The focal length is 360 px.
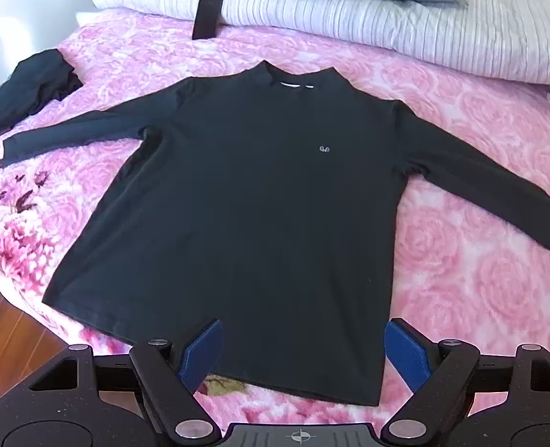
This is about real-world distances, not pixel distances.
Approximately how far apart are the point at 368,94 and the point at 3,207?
2.613 feet

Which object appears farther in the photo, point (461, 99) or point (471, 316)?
point (461, 99)

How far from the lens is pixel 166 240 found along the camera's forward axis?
0.53 meters

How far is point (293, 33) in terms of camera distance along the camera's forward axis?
0.89m

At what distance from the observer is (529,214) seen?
511 mm

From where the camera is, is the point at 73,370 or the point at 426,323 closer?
the point at 73,370

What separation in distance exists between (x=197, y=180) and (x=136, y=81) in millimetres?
407

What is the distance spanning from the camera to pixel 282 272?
492 millimetres

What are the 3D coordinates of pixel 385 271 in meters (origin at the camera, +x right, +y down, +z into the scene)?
(0.151, 0.066, 0.481)

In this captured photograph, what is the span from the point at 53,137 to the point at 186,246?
463 mm

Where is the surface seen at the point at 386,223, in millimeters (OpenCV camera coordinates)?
(166, 1, 525)

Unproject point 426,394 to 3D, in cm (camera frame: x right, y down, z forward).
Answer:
(3.1, 3.6, 6.5)

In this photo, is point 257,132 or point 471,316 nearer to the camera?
point 471,316

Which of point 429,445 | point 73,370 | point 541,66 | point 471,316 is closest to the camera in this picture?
point 429,445

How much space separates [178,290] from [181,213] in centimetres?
13.1

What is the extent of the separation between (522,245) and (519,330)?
0.15m

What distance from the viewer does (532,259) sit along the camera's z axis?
1.548ft

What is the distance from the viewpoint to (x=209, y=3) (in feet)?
2.87

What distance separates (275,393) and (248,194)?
30.3cm

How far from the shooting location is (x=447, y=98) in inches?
27.70

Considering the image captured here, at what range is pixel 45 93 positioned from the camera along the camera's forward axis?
2.566ft

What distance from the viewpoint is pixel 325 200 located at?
0.56m

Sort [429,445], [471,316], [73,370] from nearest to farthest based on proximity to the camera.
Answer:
[429,445] → [73,370] → [471,316]
